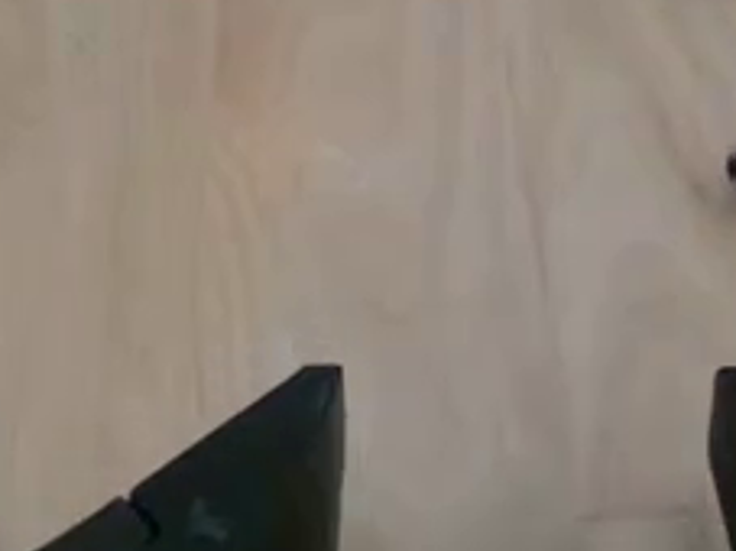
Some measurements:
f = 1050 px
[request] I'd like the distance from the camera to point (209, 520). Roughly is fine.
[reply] That's 7 cm.
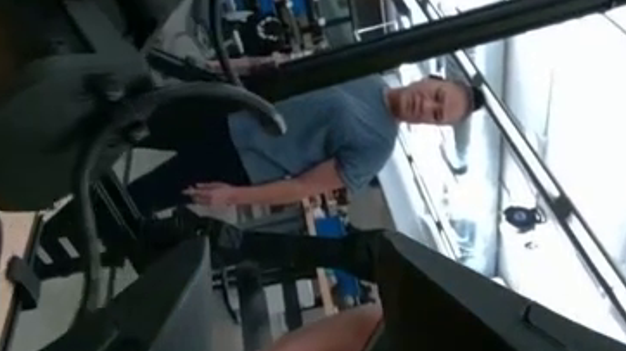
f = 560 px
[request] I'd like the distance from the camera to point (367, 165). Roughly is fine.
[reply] That's 170 cm.
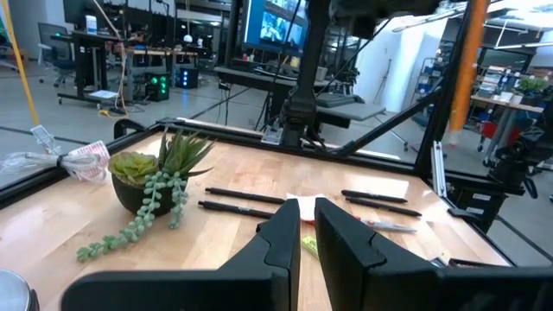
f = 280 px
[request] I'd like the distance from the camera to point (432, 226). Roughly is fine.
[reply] That's 50 cm.
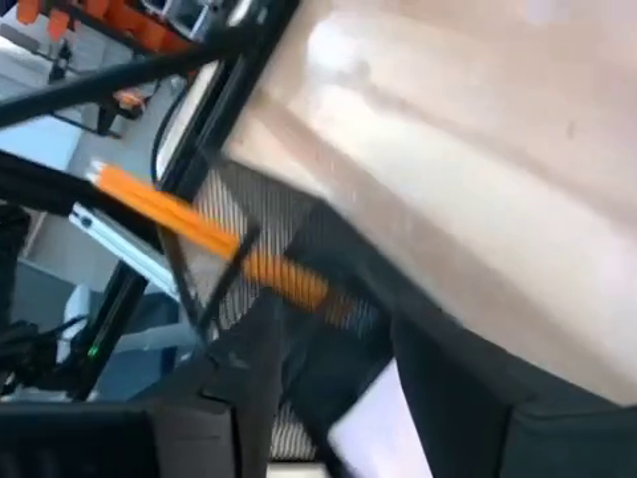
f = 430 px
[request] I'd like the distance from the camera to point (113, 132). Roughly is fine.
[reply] That's 424 cm.
